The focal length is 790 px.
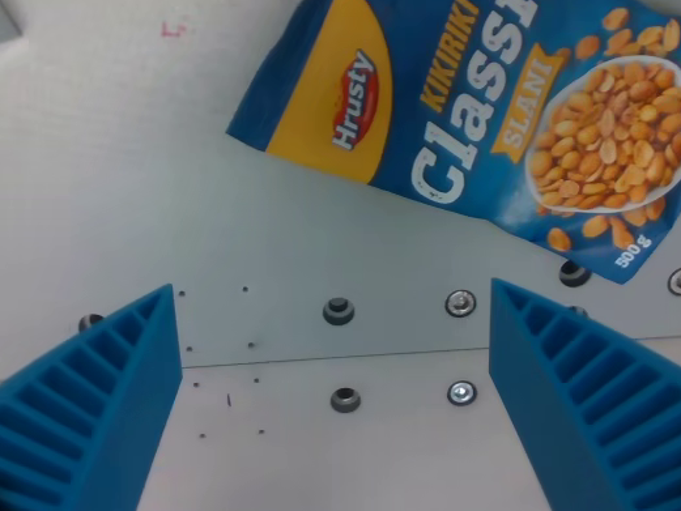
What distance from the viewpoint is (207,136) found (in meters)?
0.409

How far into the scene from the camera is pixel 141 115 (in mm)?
404

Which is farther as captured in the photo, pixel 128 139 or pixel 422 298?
pixel 422 298

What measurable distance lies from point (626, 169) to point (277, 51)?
0.591ft

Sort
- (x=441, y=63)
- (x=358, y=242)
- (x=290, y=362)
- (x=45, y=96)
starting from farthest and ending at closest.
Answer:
1. (x=290, y=362)
2. (x=358, y=242)
3. (x=45, y=96)
4. (x=441, y=63)

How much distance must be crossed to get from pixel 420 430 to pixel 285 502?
0.320ft

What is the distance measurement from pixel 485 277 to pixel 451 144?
96 mm

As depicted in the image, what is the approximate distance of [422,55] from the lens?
363mm

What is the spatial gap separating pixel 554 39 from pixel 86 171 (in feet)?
0.796

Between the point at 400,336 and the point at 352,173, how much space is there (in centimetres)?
11.7

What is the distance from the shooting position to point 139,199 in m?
0.421

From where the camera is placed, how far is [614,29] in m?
0.355

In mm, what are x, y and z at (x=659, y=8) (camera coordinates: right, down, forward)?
(156, -121, 393)

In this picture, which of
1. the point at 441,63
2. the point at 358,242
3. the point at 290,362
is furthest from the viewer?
the point at 290,362

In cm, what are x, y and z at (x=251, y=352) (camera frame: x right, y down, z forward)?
(-5.2, 5.6, 45.9)

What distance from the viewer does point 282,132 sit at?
1.224 feet

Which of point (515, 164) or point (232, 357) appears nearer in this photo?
point (515, 164)

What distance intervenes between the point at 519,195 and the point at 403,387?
0.142 metres

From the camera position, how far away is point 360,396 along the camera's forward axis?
47.1 centimetres

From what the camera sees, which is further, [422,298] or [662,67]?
[422,298]

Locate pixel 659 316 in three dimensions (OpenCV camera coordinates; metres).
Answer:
(0.181, 0.035, 0.456)

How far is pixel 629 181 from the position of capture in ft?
1.305

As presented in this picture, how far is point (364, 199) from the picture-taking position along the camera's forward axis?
16.71 inches
